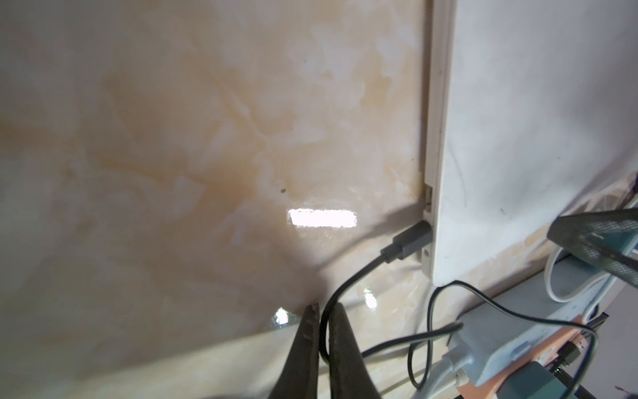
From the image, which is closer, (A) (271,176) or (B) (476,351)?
(A) (271,176)

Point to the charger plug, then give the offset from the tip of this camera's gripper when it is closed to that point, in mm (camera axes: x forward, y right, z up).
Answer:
[409,242], offset (-9, 34, 33)

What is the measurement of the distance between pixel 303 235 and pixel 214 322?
42mm

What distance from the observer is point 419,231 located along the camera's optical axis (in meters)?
0.088

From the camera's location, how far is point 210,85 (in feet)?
0.165

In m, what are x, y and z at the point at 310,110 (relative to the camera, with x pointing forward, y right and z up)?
(0.061, -0.003, 0.021)

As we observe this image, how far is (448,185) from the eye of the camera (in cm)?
7.8

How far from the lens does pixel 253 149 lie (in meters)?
0.059

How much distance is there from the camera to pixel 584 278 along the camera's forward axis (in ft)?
0.609

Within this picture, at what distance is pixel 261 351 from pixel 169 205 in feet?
0.230

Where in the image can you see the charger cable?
(359,274)

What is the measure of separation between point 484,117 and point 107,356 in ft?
0.444

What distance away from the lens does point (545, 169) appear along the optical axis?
0.099 m

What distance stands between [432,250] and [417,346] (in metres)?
0.095

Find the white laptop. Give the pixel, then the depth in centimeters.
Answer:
(535,138), 8.7 centimeters

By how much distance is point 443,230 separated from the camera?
0.288 feet

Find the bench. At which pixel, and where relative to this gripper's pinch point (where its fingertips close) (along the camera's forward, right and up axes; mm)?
(172,155), offset (-42, -35, 59)

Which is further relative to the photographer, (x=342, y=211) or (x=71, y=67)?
(x=342, y=211)

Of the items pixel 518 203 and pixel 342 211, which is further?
pixel 518 203

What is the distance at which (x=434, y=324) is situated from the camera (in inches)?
5.93

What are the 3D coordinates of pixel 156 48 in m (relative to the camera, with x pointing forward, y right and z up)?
(0.045, -0.033, 0.027)
